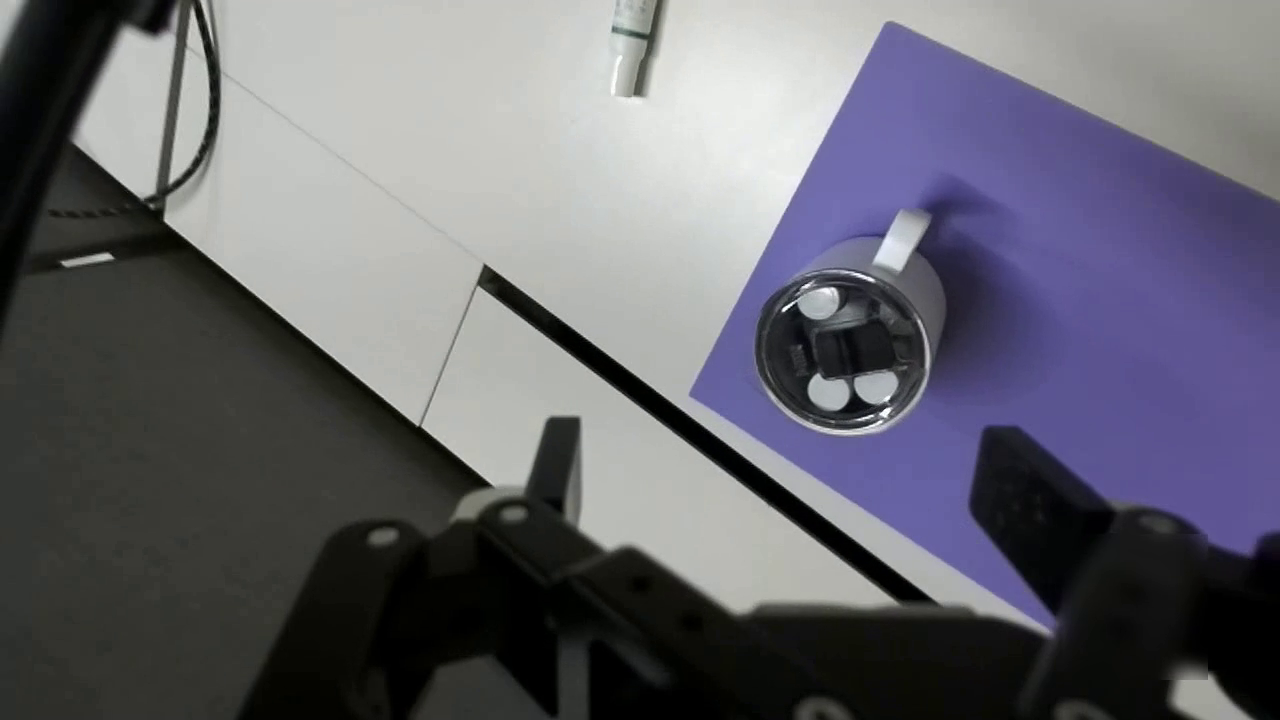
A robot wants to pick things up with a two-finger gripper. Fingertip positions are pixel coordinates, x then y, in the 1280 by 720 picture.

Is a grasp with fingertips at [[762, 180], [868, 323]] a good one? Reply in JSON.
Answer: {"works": false, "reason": "finger_hits_object"}

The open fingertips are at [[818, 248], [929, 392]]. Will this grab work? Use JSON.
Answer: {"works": true}

